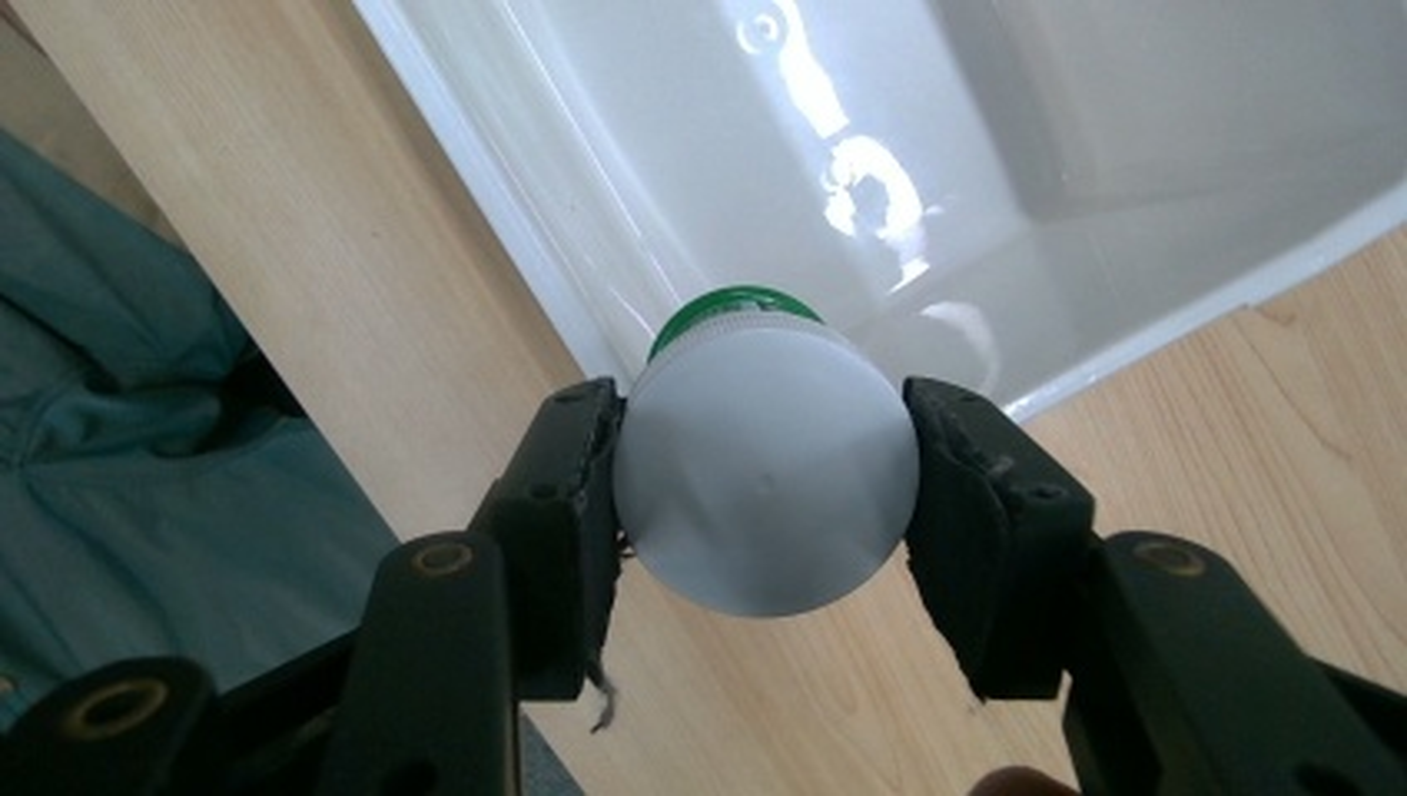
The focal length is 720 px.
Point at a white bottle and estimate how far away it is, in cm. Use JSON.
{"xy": [764, 485], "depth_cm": 9.1}
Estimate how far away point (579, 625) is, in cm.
7.6
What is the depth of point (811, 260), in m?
0.268
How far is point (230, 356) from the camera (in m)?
0.477
